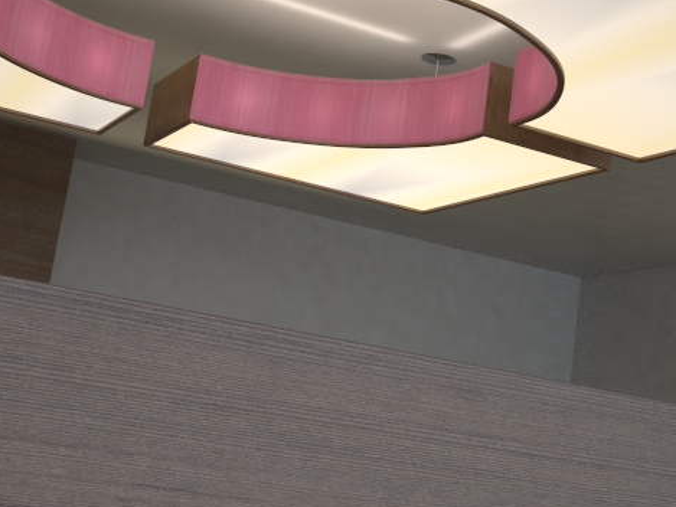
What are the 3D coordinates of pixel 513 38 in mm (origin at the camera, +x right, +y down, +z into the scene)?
(638, -782, 4578)

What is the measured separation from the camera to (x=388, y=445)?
125 cm

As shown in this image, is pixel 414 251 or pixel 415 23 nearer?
pixel 415 23

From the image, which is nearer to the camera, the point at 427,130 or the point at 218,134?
the point at 427,130

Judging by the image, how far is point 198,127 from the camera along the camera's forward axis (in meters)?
4.11

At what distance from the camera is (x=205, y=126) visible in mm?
4036

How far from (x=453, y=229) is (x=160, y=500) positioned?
7072 millimetres

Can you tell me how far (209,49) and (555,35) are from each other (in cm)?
261

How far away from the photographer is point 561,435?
134 cm

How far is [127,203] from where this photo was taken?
777 cm

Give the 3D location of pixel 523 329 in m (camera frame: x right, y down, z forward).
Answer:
(1.30, 0.53, 8.95)

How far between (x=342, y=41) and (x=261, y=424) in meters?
3.81

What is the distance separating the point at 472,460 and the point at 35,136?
6102 millimetres

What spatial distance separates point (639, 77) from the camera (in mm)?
3036

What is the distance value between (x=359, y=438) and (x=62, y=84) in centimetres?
277

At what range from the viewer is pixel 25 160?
7.02 m

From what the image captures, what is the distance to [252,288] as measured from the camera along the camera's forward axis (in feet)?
26.5

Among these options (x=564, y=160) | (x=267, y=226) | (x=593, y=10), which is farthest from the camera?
(x=267, y=226)

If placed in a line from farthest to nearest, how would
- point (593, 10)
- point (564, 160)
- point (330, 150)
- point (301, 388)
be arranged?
point (330, 150), point (564, 160), point (593, 10), point (301, 388)

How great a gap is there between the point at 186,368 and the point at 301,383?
12 centimetres

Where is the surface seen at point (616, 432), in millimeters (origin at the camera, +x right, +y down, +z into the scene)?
(299, 192, 1374)

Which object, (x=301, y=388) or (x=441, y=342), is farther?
(x=441, y=342)

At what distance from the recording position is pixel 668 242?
300 inches
